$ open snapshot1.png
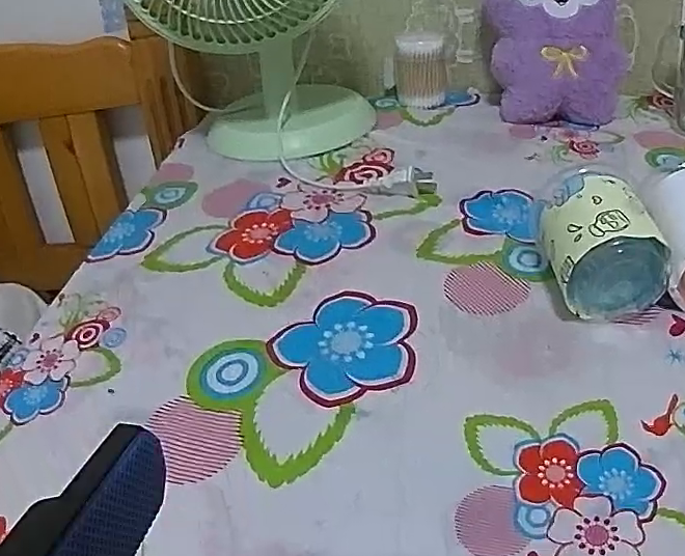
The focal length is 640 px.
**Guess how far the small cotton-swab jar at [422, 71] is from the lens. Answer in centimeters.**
64.8cm

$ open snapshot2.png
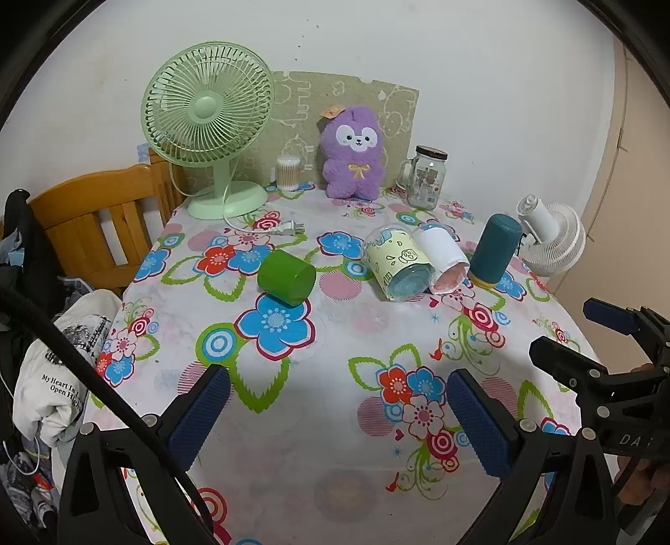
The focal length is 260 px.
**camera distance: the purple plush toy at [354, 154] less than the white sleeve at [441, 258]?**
No

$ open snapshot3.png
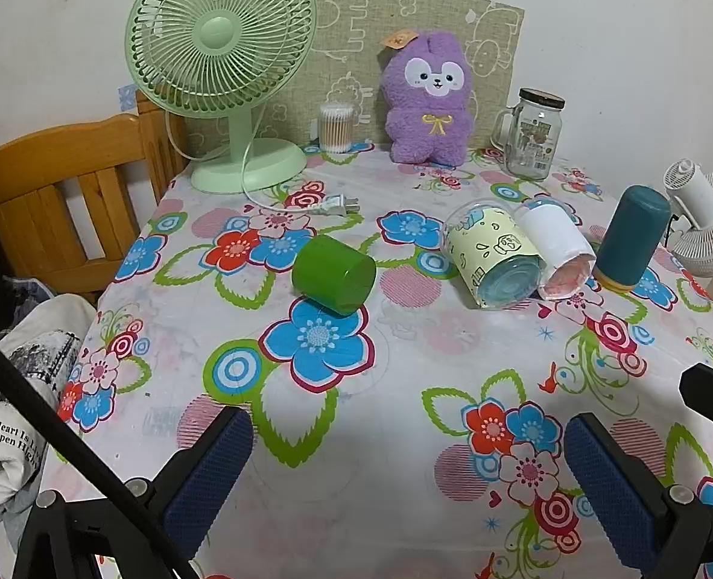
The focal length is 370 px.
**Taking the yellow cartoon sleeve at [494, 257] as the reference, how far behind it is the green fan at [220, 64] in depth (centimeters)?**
5.5cm

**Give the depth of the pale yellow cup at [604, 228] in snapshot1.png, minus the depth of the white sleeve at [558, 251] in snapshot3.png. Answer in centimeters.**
4.2cm

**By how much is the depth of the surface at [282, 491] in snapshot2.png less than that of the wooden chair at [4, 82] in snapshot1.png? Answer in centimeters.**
57.1cm

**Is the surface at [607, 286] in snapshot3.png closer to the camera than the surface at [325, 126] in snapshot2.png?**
Yes

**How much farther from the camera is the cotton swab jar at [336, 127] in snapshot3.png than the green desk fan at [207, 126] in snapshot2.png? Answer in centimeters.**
25.6cm

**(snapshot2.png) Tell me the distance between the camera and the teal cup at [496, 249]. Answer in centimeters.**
31.1cm

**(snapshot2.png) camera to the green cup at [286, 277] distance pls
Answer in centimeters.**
26.1cm

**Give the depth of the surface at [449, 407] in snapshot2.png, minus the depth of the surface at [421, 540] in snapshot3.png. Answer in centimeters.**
4.5cm

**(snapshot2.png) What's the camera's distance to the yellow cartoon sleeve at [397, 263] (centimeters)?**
27.5cm

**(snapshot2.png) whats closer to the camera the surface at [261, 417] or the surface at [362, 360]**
The surface at [261, 417]

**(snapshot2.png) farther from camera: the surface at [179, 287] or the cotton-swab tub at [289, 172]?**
The cotton-swab tub at [289, 172]

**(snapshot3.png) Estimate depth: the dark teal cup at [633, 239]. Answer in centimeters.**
28.5cm

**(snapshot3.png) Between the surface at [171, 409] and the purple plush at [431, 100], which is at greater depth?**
The purple plush at [431, 100]

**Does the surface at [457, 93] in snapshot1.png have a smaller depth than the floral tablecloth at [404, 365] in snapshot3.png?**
No

